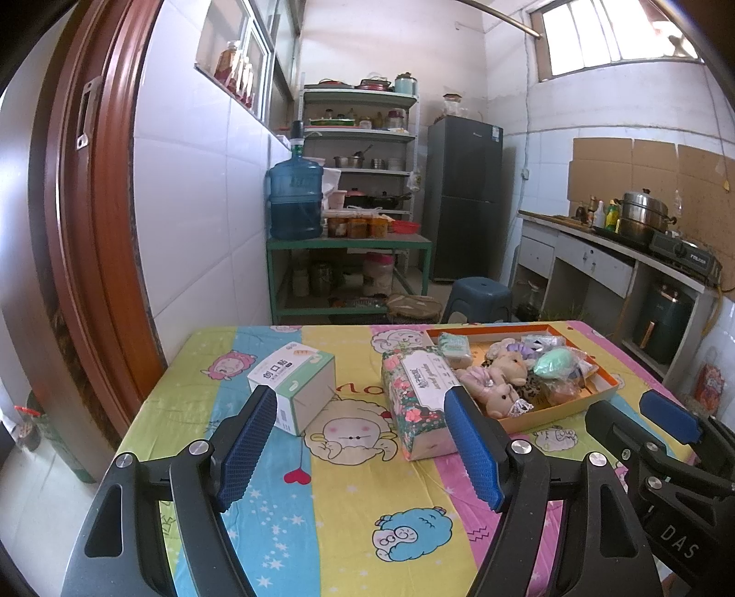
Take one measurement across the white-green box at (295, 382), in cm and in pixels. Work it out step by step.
Physical size: about 9.2 cm
Edge pixels: (266, 357), (323, 407)
Size in the image = sqrt((323 - 266)^2 + (407 - 357)^2) = 76 px
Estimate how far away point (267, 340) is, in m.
0.491
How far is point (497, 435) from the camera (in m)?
0.076
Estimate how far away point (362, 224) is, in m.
1.336
